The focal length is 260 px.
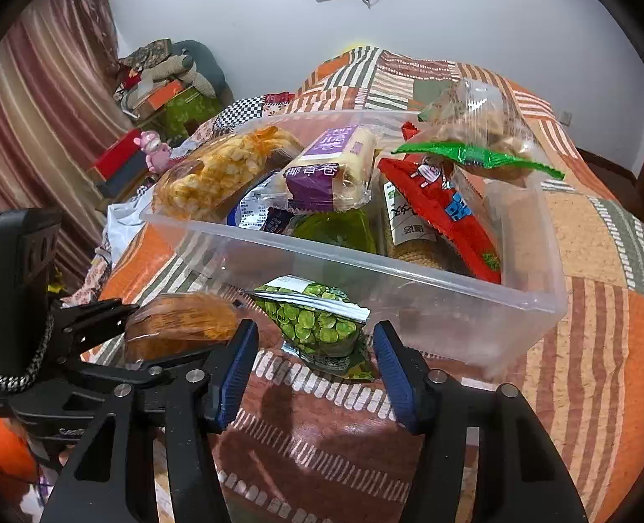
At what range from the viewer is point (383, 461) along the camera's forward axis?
9.2cm

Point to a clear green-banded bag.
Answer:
[480,130]

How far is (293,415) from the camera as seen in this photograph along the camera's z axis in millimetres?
118

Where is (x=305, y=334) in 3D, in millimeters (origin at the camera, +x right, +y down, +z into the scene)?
(-6, 28, 97)

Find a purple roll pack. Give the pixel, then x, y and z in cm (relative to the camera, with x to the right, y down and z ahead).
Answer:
(330, 172), at (0.4, -3.9, 10.9)

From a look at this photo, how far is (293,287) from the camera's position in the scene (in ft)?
0.345

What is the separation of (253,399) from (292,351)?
3.8 cm

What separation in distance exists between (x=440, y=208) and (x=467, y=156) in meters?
0.027

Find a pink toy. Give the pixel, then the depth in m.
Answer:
[154,150], 0.813 m

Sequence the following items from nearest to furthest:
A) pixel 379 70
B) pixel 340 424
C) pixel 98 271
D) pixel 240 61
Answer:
pixel 340 424 < pixel 379 70 < pixel 98 271 < pixel 240 61

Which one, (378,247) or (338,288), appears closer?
(338,288)

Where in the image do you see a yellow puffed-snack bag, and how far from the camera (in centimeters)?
(221, 172), 14.8 centimeters

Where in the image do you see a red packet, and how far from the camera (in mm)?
(438, 212), 106 mm

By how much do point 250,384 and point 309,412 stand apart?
4.0 centimetres

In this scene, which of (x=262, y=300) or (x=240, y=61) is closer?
(x=262, y=300)

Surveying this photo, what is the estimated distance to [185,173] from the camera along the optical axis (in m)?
0.142

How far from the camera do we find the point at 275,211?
0.154 metres

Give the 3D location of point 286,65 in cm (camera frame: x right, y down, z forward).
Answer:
(-19.7, -116.2, 118.9)

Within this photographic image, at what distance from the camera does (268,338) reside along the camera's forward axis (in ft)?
0.507

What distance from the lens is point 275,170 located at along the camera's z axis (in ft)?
0.584

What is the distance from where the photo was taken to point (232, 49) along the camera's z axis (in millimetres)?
1116

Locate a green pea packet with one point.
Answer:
(317,325)

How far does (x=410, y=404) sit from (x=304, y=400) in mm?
75
